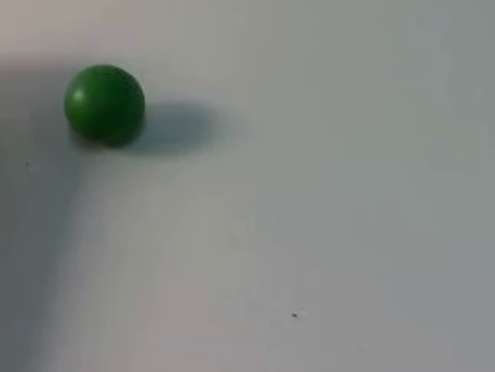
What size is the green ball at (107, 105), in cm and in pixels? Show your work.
Real size ≈ 4.1 cm
Opposite edges: (64, 105), (143, 105)
Size in the image = 143 − 64 = 79 px
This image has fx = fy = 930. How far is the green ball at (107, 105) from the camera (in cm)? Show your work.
Distance = focal length × real size / size in the image = 930 × 4.1 / 79 = 48.3 cm
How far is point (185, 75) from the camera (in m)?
0.564
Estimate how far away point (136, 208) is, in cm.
49.5
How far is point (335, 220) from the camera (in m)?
0.481
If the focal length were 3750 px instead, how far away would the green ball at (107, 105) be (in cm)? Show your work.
Distance = focal length × real size / size in the image = 3750 × 4.1 / 79 = 194.6 cm
